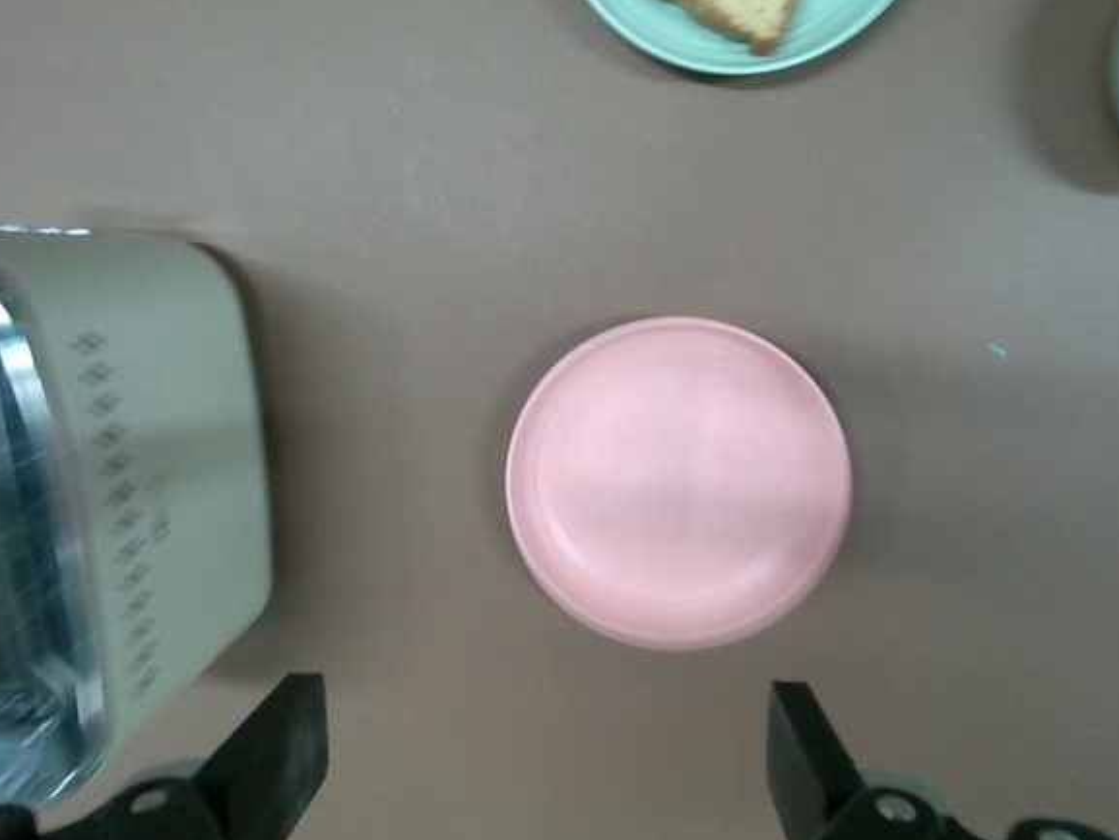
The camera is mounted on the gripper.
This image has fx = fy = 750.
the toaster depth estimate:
32.6 cm
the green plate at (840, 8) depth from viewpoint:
38.8 cm
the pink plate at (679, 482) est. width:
20.3 cm
